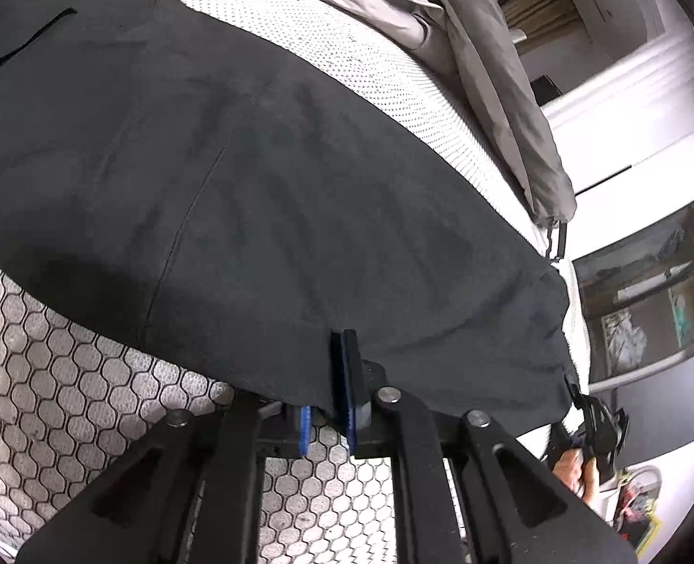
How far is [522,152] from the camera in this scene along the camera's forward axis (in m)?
0.468

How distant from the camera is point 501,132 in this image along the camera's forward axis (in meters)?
0.478

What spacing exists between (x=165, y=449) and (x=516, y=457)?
0.284ft

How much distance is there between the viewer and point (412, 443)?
62 mm

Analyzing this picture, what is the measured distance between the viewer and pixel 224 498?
0.043m

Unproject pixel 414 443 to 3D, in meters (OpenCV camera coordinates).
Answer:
(0.017, 0.039, 0.062)

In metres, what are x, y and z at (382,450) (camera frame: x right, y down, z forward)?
(0.010, 0.045, 0.068)

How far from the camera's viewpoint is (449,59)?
1.550 ft

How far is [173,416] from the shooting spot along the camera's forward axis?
6.4cm

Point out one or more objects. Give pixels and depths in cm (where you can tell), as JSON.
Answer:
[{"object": "hexagon-patterned cover", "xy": [52, 382]}, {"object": "grey garment", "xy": [500, 88], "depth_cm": 41.2}, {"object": "dotted white sheet", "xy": [382, 69]}]

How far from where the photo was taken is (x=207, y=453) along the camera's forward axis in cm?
6.3

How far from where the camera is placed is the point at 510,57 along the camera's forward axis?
37.3cm
